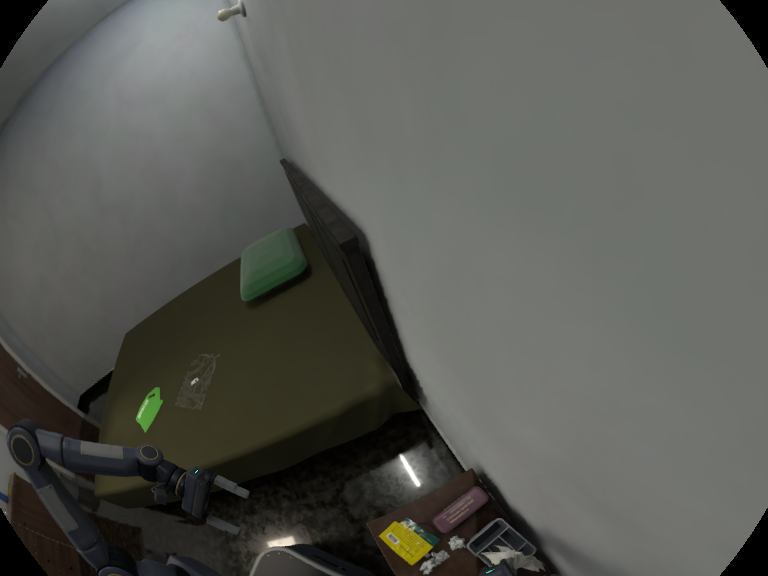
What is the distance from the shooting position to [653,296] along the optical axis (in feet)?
0.236

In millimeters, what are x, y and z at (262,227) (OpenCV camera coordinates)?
(-979, -487, 1959)

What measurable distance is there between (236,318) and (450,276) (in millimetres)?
1287

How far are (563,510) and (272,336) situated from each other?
113.5 centimetres

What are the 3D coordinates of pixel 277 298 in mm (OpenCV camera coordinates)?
(-533, 53, 1262)

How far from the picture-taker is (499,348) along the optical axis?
0.234 metres

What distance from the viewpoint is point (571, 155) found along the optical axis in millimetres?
85

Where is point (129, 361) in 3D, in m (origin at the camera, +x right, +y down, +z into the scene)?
(-1.791, 0.517, 1.214)

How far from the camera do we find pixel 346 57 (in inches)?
7.94

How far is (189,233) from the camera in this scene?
5.501 ft

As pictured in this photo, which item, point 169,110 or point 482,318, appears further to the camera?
point 169,110

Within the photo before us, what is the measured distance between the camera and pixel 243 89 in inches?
51.28

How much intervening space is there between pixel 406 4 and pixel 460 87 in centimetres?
7.3

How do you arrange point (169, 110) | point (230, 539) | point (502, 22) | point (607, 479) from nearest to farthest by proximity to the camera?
point (502, 22)
point (607, 479)
point (230, 539)
point (169, 110)

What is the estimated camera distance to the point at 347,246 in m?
0.526

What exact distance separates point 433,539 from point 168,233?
94.04 inches

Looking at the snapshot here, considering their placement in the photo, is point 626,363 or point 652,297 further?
point 626,363

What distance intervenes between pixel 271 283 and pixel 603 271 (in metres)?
1.314

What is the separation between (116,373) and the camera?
115.7 cm

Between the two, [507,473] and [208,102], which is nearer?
[507,473]

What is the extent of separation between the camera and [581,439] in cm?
15.1

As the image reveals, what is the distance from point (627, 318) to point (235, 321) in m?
1.438

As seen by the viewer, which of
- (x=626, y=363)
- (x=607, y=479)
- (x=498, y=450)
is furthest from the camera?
(x=498, y=450)
